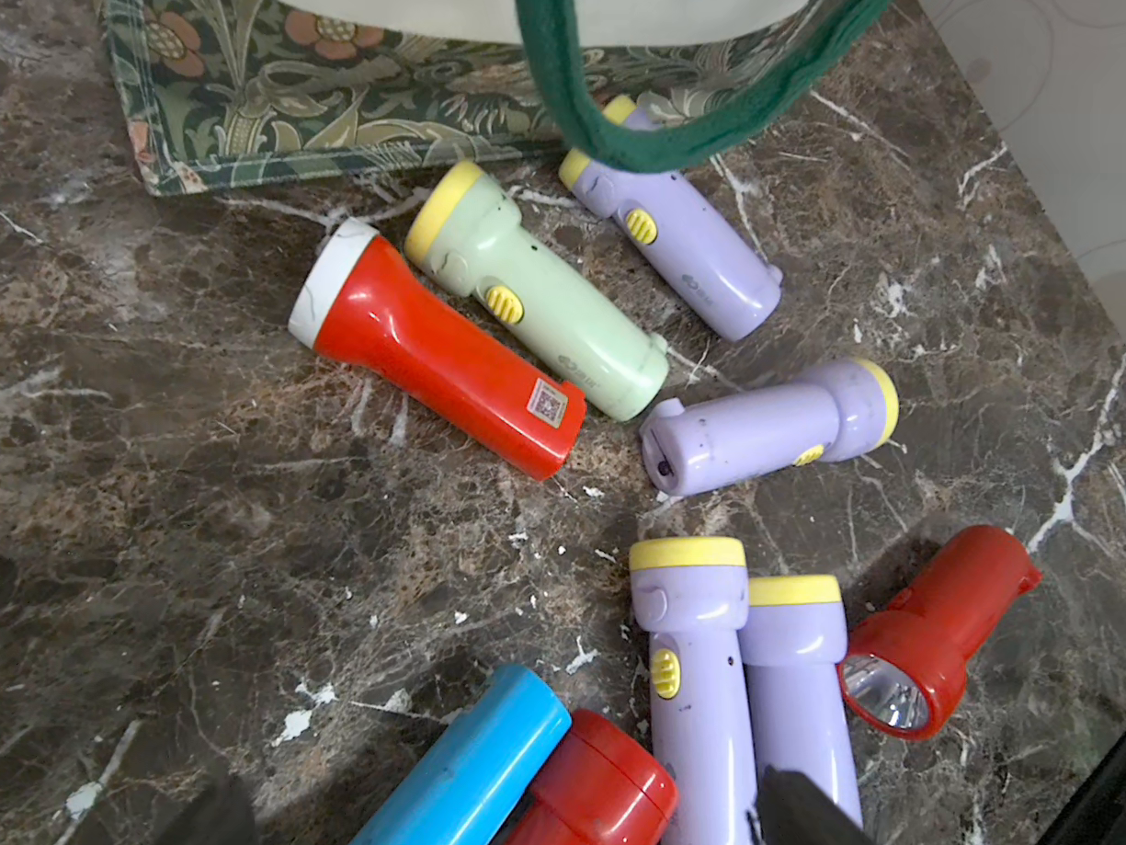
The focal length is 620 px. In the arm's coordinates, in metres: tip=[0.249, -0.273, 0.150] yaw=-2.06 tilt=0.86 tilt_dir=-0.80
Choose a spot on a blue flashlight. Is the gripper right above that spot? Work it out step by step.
Blue flashlight: pixel (414, 842)
Going straight down, the gripper lands at: (373, 745)
Offset right in the picture ≈ 0.009 m
Offset up in the picture ≈ -0.023 m
Picture right, in the arm's axes = (cos(yaw), sin(yaw)) = (cos(-2.06), sin(-2.06)) = (-0.470, -0.883)
Picture up, in the arm's axes = (-sin(yaw), cos(yaw)) = (0.883, -0.470)
Move = offset right × picture right + offset up × picture up = 0.009 × (-0.470, -0.883) + (-0.023) × (0.883, -0.470) = (-0.025, 0.003) m
New position = tip + move = (0.249, -0.273) + (-0.025, 0.003) = (0.224, -0.270) m
Distance to move = √((-0.025)² + 0.003²) = 0.025 m
Lined up (within 0.02 m)? 0.025 ≥ 0.02, so no
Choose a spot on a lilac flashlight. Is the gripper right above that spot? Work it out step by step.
Lilac flashlight: pixel (679, 243)
Going straight down, the gripper lands at: (373, 745)
Offset right in the picture ≈ 0.128 m
Offset up in the picture ≈ 0.208 m
Picture right, in the arm's axes = (cos(yaw), sin(yaw)) = (cos(-2.06), sin(-2.06)) = (-0.470, -0.883)
Picture up, in the arm's axes = (-sin(yaw), cos(yaw)) = (0.883, -0.470)
Move = offset right × picture right + offset up × picture up = 0.128 × (-0.470, -0.883) + 0.208 × (0.883, -0.470) = (0.124, -0.211) m
New position = tip + move = (0.249, -0.273) + (0.124, -0.211) = (0.373, -0.484) m
Distance to move = √(0.124² + (-0.211)²) = 0.245 m
Lined up (within 0.02 m)? 0.245 ≥ 0.02, so no
